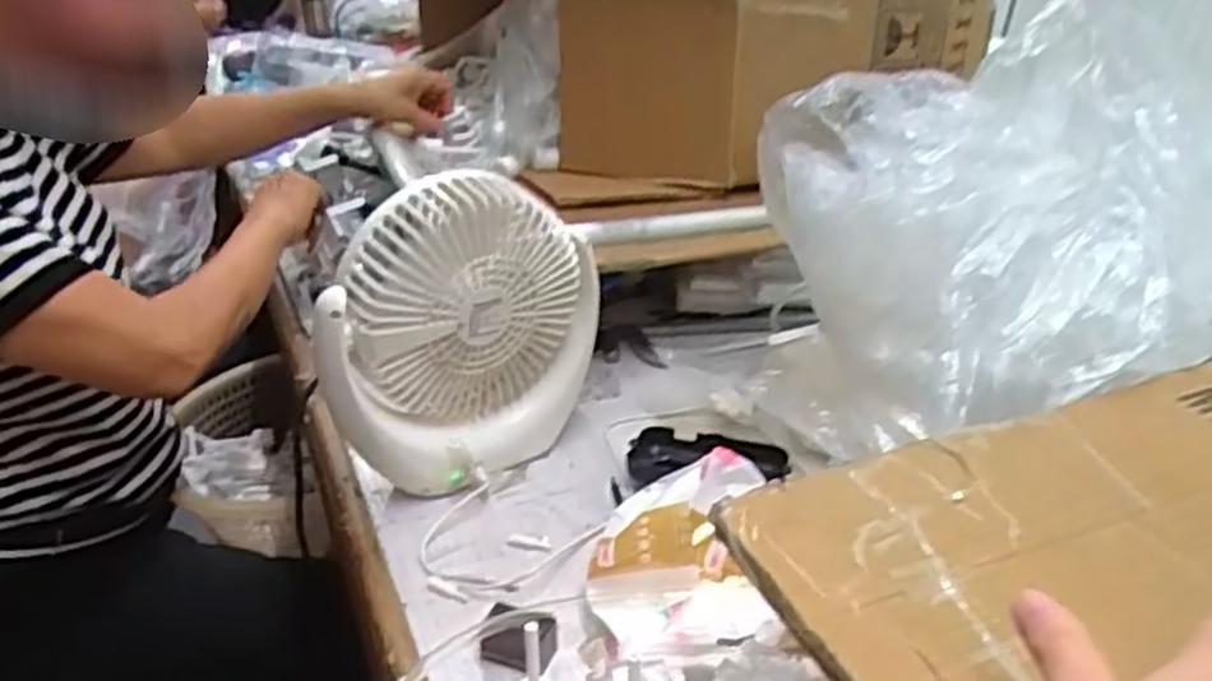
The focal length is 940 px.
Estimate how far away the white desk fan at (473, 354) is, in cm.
64.9
